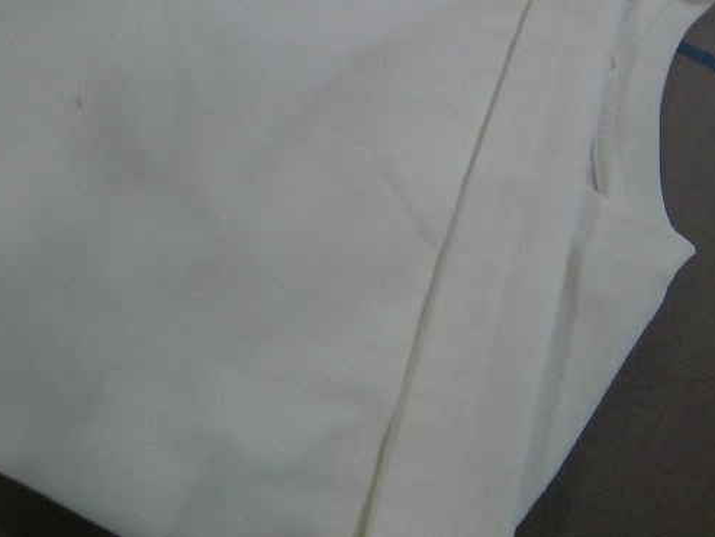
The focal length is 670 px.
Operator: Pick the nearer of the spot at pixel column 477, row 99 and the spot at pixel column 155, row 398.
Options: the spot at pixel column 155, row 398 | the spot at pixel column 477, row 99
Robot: the spot at pixel column 155, row 398
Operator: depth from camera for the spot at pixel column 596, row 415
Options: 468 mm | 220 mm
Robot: 220 mm
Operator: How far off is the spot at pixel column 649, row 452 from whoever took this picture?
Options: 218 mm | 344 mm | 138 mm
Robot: 218 mm
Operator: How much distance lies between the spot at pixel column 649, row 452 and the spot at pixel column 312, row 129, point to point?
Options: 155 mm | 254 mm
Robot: 155 mm
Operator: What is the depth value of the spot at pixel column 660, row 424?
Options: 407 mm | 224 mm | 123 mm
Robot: 224 mm
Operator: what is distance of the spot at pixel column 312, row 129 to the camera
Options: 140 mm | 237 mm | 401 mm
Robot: 237 mm
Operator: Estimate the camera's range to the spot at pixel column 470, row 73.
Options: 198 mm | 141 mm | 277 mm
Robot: 277 mm
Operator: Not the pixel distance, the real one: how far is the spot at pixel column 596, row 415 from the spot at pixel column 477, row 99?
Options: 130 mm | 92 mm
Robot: 130 mm
